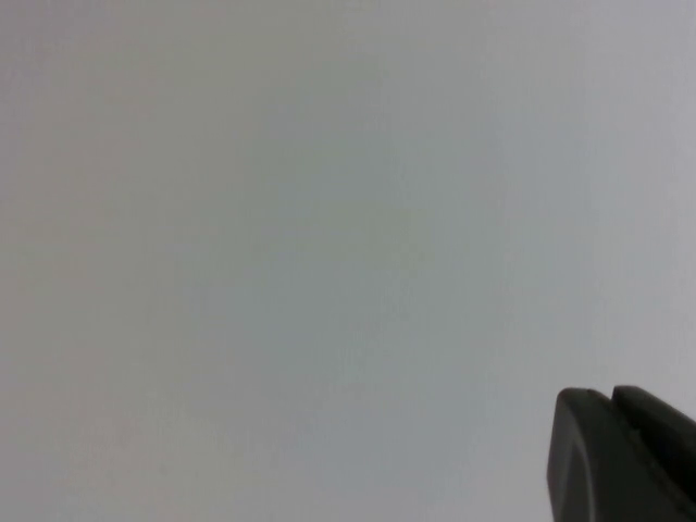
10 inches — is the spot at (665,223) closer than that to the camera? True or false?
False.
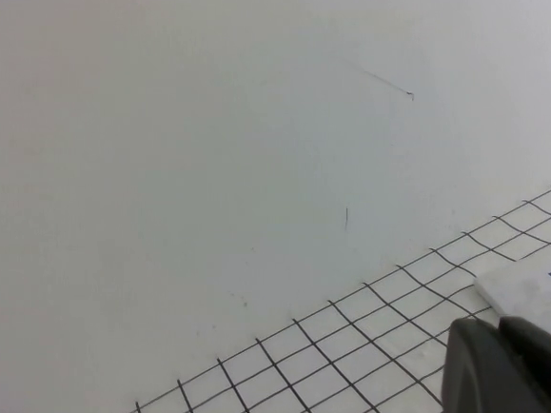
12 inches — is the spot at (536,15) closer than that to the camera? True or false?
False.
